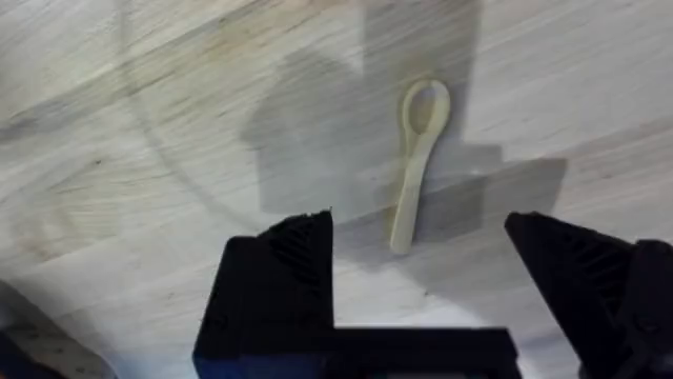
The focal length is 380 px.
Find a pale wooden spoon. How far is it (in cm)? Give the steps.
Location: (422, 136)
Endpoints: (391, 246), (433, 79)
Size in the image = √((433 − 391)² + (246 − 79)²) = 172 px
True size ≈ 10.8 cm
Distance from the camera = focal length × true size / size in the image = 380 × 10.8 / 172 = 23.9 cm
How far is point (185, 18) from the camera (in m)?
0.200
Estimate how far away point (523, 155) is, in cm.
22.3
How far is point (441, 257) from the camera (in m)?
0.258
